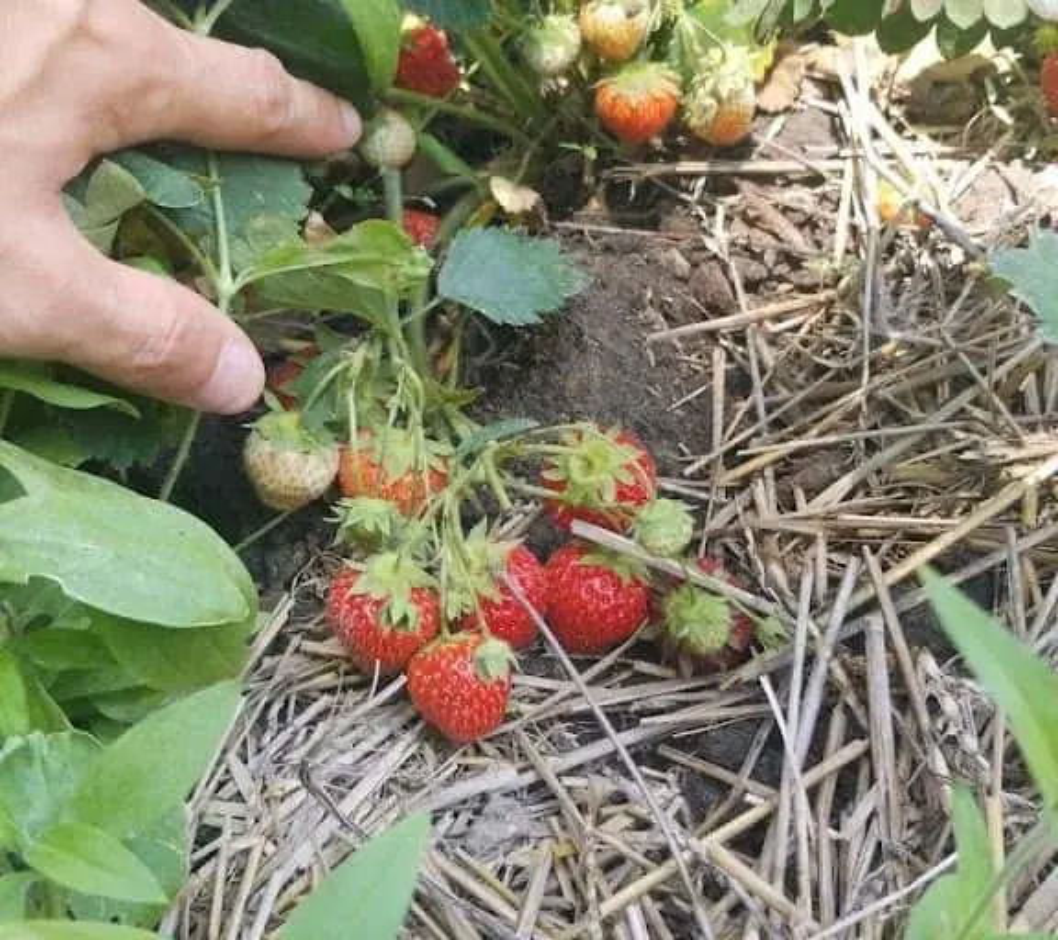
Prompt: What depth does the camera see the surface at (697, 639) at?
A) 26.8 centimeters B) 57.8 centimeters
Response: B) 57.8 centimeters

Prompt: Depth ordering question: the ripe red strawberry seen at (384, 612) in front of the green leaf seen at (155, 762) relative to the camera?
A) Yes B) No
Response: B) No

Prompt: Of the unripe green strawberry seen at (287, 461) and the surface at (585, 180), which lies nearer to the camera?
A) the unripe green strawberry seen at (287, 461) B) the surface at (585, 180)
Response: A) the unripe green strawberry seen at (287, 461)

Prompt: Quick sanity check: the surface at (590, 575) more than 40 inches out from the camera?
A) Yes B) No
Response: B) No

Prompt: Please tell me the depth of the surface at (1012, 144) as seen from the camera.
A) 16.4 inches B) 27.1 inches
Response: B) 27.1 inches

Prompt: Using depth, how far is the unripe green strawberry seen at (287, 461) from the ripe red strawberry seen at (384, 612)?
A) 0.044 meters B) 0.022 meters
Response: A) 0.044 meters

